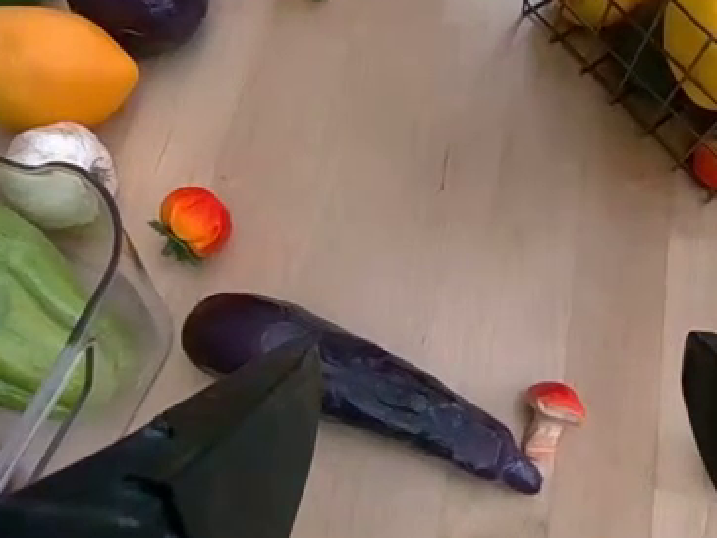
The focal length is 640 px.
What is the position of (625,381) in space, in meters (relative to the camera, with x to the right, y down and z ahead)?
(0.128, 0.054, 0.296)

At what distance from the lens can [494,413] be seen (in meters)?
0.29

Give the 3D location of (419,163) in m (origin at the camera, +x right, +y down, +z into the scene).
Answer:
(0.033, -0.055, 0.336)

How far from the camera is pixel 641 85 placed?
351 millimetres

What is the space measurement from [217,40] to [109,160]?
0.11m

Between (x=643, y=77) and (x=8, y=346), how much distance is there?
0.32 meters

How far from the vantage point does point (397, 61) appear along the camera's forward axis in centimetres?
35.8

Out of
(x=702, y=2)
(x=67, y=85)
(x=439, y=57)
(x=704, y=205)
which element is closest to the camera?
(x=702, y=2)

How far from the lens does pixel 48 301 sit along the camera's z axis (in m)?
0.26

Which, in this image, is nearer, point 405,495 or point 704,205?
point 405,495

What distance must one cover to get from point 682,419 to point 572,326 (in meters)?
0.07

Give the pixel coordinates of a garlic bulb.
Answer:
(52,179)

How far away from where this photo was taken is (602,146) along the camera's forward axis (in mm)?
341

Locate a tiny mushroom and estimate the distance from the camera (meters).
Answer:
(549, 407), 0.272 meters

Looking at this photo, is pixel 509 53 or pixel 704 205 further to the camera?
pixel 509 53

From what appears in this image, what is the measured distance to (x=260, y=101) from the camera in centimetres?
34.7

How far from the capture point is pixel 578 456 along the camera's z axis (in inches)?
11.21

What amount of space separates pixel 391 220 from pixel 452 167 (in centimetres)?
4.5

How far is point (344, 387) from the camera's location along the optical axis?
261 mm
